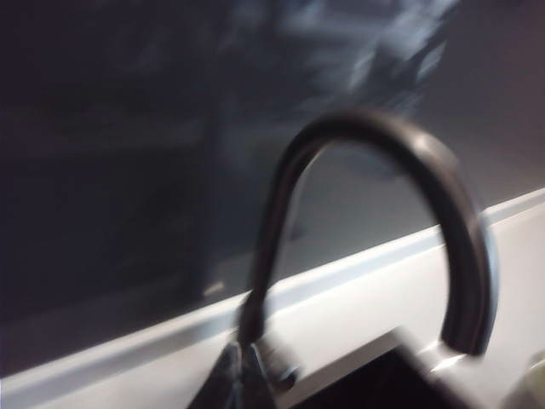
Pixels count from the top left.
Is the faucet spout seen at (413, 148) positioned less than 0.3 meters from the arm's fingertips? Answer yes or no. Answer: Yes.
